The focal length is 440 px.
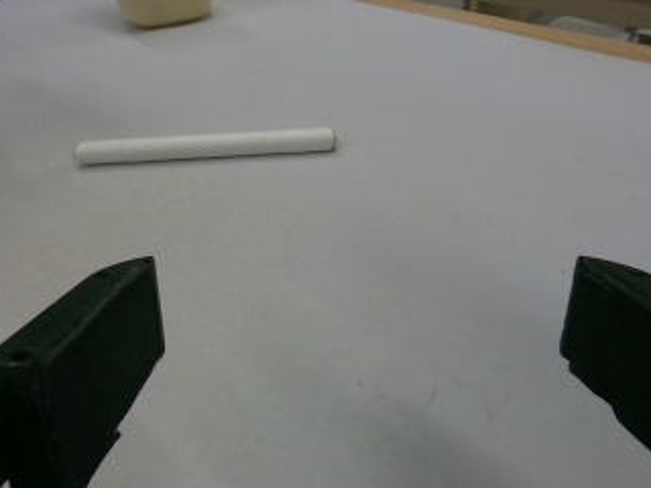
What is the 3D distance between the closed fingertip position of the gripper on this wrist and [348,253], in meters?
0.08

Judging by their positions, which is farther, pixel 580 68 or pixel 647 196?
pixel 580 68

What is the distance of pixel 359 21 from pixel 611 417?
1.211ft

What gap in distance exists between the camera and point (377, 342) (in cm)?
15.8

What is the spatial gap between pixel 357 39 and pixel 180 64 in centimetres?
14.5

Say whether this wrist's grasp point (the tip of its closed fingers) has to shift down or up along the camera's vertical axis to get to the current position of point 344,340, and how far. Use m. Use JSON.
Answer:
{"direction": "down", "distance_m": 0.028}

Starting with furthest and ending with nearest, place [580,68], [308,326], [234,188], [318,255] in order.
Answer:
[580,68] → [234,188] → [318,255] → [308,326]

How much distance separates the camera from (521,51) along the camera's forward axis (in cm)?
33.4

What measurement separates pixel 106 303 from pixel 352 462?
0.09 m

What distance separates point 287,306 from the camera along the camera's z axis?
172 mm

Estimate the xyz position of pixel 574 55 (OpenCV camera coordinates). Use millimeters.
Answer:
(184, -139, 325)

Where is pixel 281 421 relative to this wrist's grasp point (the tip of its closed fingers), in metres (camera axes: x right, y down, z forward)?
(-0.022, 0.050, 0.027)

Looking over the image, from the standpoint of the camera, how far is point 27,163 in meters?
0.25

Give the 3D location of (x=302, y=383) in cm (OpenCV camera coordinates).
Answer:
(-0.8, 4.7, 14.8)

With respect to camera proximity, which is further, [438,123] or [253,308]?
[438,123]

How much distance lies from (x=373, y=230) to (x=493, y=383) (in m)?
0.08

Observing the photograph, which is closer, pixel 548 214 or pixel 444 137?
pixel 548 214

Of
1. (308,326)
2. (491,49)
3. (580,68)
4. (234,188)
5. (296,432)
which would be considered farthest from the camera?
(491,49)

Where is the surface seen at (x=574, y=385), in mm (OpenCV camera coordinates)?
(81, 46, 144)

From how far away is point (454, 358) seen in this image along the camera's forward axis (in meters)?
0.15

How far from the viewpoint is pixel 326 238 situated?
197 mm

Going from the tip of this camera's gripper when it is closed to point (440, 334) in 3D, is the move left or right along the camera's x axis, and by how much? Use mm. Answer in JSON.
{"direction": "right", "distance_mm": 33}

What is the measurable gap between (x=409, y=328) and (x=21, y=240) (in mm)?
182

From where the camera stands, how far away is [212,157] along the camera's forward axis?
25.0 cm

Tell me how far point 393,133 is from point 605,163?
0.367 ft

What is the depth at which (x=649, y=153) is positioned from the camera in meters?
0.23

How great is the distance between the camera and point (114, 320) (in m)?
0.07
